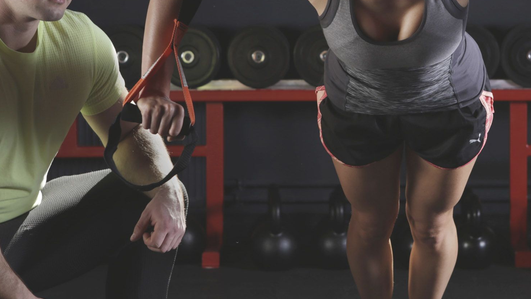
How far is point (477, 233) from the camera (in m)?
3.188
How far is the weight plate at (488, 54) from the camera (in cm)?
335.4
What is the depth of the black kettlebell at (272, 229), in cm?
320.3
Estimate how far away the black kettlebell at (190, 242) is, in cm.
327.0
